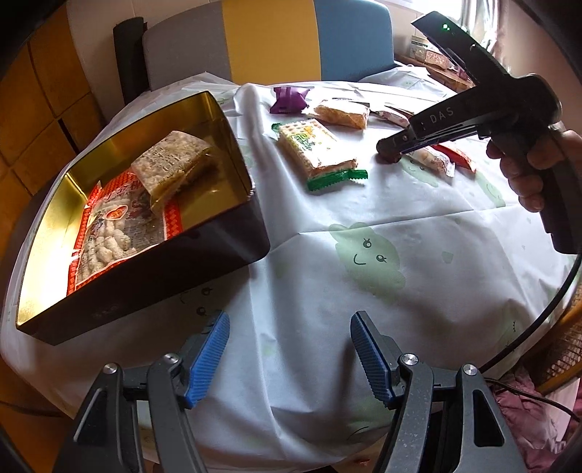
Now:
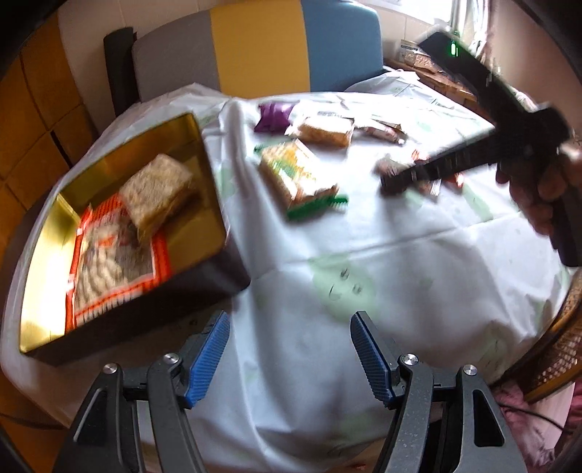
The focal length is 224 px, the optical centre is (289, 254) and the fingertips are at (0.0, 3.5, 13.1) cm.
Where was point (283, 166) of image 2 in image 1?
[302, 140]
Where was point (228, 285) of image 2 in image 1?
[247, 249]
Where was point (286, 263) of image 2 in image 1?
[307, 230]
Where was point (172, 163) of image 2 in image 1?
[188, 137]
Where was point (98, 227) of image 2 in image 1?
[106, 201]
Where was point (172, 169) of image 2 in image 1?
[188, 142]
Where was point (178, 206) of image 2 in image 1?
[194, 176]
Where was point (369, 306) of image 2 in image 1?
[393, 275]
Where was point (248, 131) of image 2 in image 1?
[265, 111]
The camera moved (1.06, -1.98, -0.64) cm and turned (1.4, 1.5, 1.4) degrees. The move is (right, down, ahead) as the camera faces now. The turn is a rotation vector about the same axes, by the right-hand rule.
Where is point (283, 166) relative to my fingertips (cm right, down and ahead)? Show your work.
Same point in image 1: (302, 140)
Lens distortion: too large to triangulate
Depth by eye ≈ 20.2 cm
Right of the camera ≈ -0.6 cm
Down from the camera ≈ -8.3 cm
From the fingertips = (right, down, depth) - fingertips = (-0.6, -8.3, 20.2) - (0.0, 3.5, 13.1) = (-0.6, -11.8, 7.1) cm
Between the fingers? no
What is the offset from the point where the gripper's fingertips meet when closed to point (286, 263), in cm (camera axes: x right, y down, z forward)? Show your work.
Same point in image 1: (307, 230)
Lens distortion: small
With the camera's turn undone = (307, 230) rotated by (-1.4, -1.5, -1.4) degrees = (301, 235)
Parallax in y = 235 - 263 = -28 px
Pixels from centre = 235 - 254 = -19 px
Depth = (focal length · move down - pixels from centre · move ahead) / parallax = (224 · (-1.98) - (-19) · (-0.64)) / (-28) = (-443.52 - 12.16) / (-28) = -455.68 / (-28) = 16.3 cm
Right of the camera = (x - centre x) · depth / focal length = (286 - 289) · 16.3 / 224 = -0.2 cm
Down from the camera = (y - centre y) · depth / focal length = (263 - 254) · 16.3 / 224 = 0.7 cm
From the fingertips = (right, down, depth) - fingertips = (-0.2, 0.7, 16.3) - (0.0, 3.5, 13.1) = (-0.2, -2.8, 3.2) cm
Between the fingers? no
